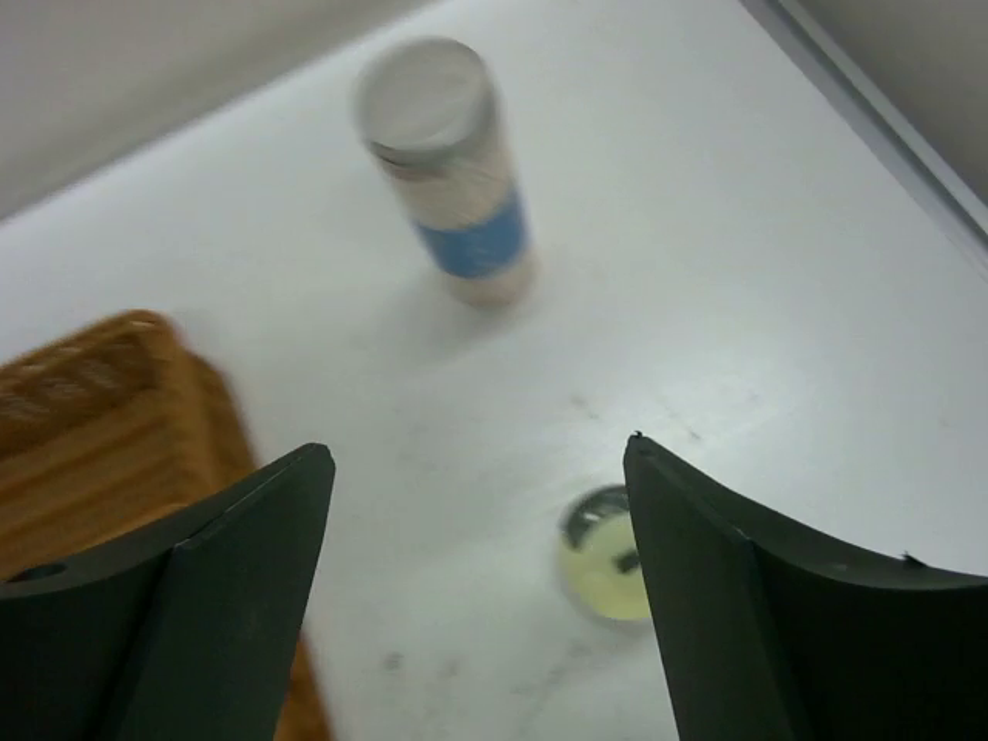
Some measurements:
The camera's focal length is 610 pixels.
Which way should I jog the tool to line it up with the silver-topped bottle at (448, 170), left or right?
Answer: Left.
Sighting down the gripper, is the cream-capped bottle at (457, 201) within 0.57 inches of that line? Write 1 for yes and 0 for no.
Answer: 0
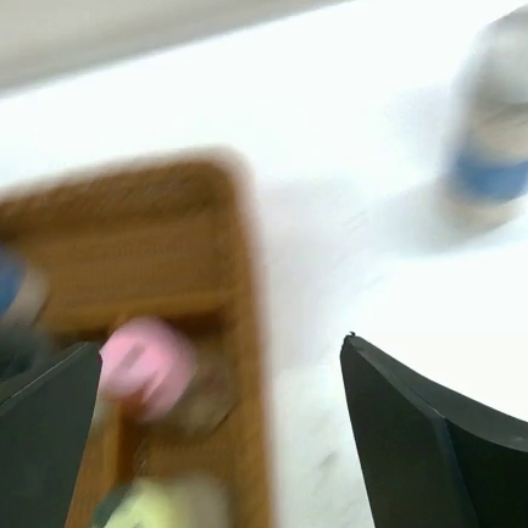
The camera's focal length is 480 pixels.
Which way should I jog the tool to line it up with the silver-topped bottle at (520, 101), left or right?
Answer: Right.
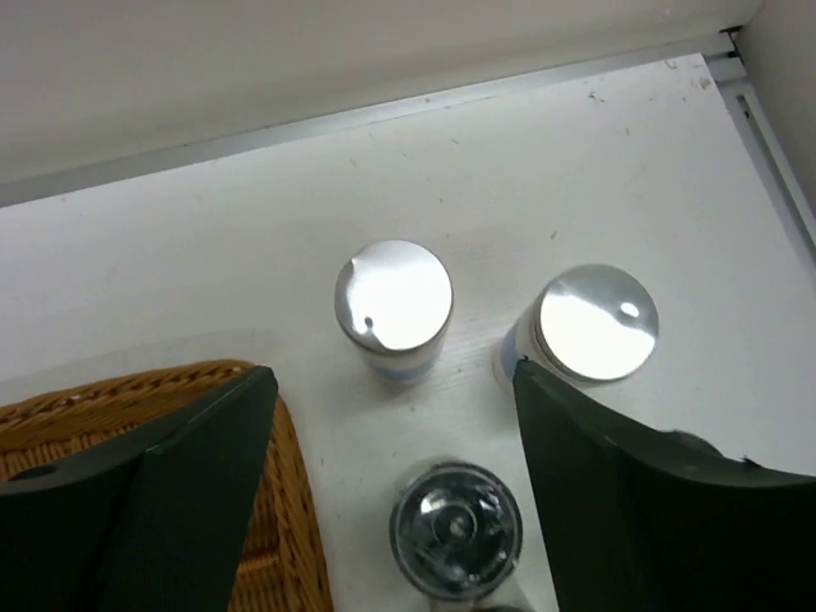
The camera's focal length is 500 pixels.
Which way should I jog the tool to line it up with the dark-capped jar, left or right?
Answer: Right.
